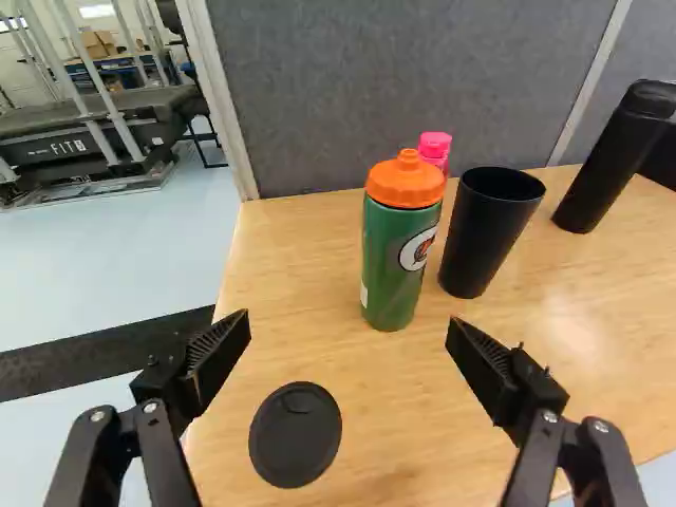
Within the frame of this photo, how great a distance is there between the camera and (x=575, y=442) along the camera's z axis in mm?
98

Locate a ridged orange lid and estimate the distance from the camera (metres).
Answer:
(407, 181), 0.207 metres

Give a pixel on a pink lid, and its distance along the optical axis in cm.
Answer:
[436, 147], 38.1 cm

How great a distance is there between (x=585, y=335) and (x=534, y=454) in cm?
34.0

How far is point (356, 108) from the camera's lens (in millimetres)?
540

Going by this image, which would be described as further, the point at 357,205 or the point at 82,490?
the point at 357,205

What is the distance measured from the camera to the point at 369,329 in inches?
13.36

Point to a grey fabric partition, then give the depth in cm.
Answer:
(391, 80), 52.0 cm

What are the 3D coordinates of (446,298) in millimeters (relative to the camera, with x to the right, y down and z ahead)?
(148, 52, 375)

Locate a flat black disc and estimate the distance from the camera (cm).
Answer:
[297,434], 25.1 cm

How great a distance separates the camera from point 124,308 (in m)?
1.251

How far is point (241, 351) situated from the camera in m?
0.169

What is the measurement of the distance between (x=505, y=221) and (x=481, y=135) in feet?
1.615

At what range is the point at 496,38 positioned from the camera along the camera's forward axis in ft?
1.656

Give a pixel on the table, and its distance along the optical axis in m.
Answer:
[316, 247], 0.468 m

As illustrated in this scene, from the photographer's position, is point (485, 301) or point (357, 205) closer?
point (485, 301)

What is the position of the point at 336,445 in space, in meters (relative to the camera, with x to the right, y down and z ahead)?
(-0.011, 0.178, 0.243)

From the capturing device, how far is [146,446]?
0.288ft

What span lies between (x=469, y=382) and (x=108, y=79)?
5.972m

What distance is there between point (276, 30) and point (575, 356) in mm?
675

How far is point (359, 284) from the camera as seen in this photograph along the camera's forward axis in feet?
1.309

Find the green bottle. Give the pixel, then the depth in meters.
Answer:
(391, 269), 0.256 meters

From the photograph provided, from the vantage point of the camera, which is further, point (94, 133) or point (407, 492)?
point (94, 133)
